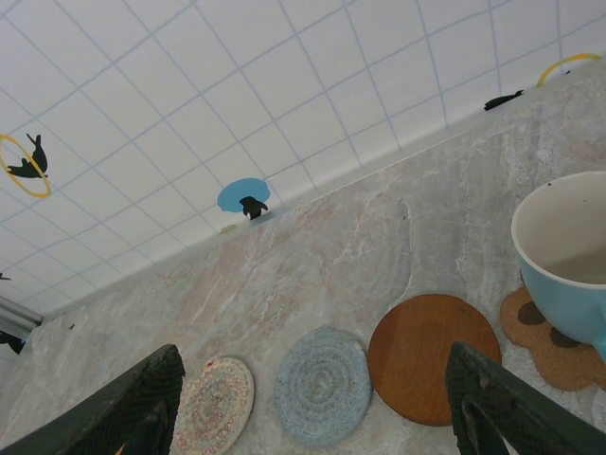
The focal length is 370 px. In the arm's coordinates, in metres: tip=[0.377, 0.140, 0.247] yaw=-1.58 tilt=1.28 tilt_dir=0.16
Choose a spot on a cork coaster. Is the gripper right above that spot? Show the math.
Cork coaster: pixel (554, 355)
Spot straight below the gripper: below the image
Error right in the image ~ 0.070 m
Error up in the image ~ 0.080 m
Image right, in the arm's axes = (cos(yaw), sin(yaw)) = (cos(-1.58), sin(-1.58)) = (-0.009, -1.000)
Image up, in the arm's axes = (-sin(yaw), cos(yaw)) = (1.000, -0.009)
Move = error right * image right + error up * image up = 0.070 * (-0.009, -1.000) + 0.080 * (1.000, -0.009) = (0.079, -0.071) m
Goal = tip + move = (0.377, 0.140) + (0.079, -0.071) = (0.456, 0.069) m
Length of the move = sqrt(0.079**2 + (-0.071)**2) = 0.106 m
Lined up (within 0.02 m)? 0.106 >= 0.02, so no
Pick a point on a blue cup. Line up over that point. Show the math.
Blue cup: pixel (568, 266)
Spot straight below the gripper: below the image
Error right in the image ~ 0.105 m
Error up in the image ~ 0.133 m
Image right, in the arm's axes = (cos(yaw), sin(yaw)) = (cos(-1.58), sin(-1.58)) = (-0.009, -1.000)
Image up, in the arm's axes = (-sin(yaw), cos(yaw)) = (1.000, -0.009)
Move = error right * image right + error up * image up = 0.105 * (-0.009, -1.000) + 0.133 * (1.000, -0.009) = (0.132, -0.106) m
Goal = tip + move = (0.377, 0.140) + (0.132, -0.106) = (0.509, 0.034) m
Length of the move = sqrt(0.132**2 + (-0.106)**2) = 0.169 m
Lined up to begin with (within 0.02 m)? 0.169 >= 0.02, so no
